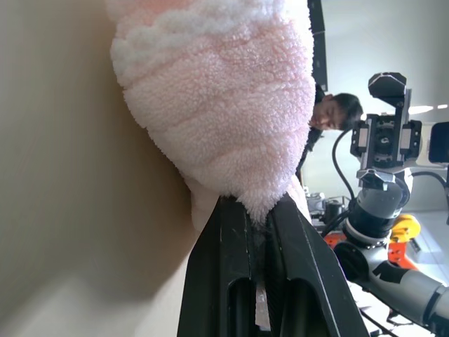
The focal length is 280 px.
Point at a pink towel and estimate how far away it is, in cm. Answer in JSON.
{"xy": [214, 73], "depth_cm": 6.4}
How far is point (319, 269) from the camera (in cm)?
6.2
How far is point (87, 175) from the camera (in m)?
0.069
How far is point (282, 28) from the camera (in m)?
0.063
